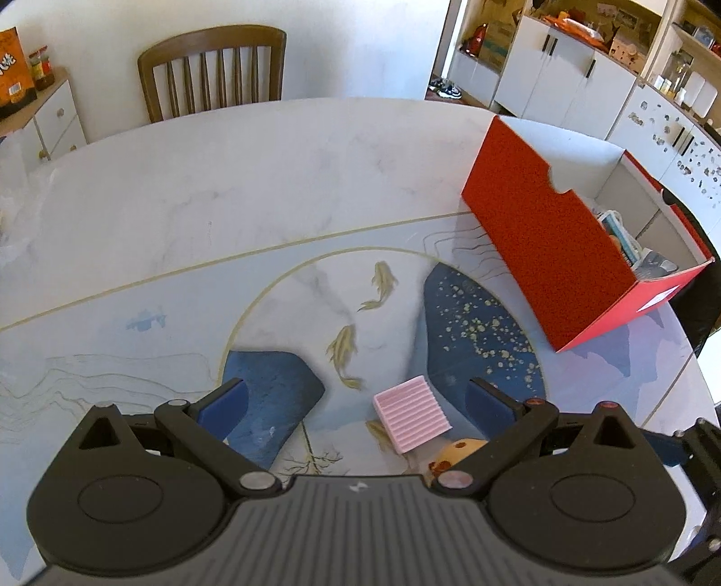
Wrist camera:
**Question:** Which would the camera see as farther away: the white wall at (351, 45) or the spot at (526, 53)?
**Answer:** the spot at (526, 53)

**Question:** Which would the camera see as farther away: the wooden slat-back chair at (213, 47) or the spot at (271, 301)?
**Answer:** the wooden slat-back chair at (213, 47)

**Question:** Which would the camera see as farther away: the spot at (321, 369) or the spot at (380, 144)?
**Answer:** the spot at (380, 144)

